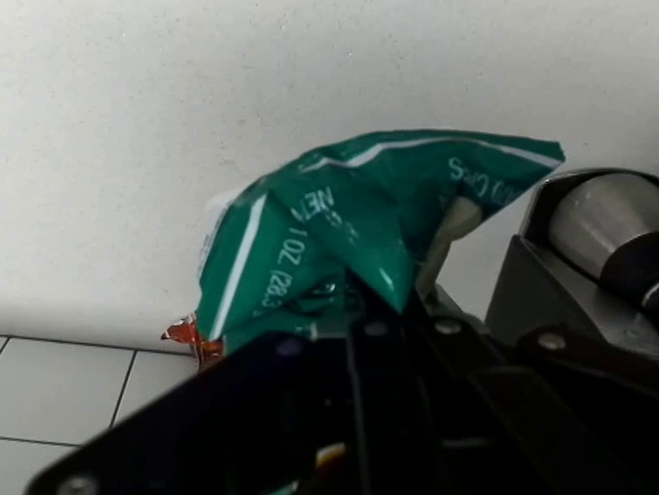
proximity winner the packet at pixel (307, 248) vs the spot at pixel (326, 81)	the packet at pixel (307, 248)
proximity winner the spot at pixel (255, 252) vs the spot at pixel (534, 121)	the spot at pixel (255, 252)
viewer distance to the spot at pixel (191, 144)	803 mm
farthest of the spot at pixel (83, 215) and the spot at pixel (654, 260)	the spot at pixel (83, 215)
dist the spot at pixel (191, 144) to the packet at pixel (307, 248)	697 mm
the spot at pixel (546, 263) z-depth	807 mm
dist the spot at pixel (326, 81) to the spot at pixel (255, 252)	666 mm
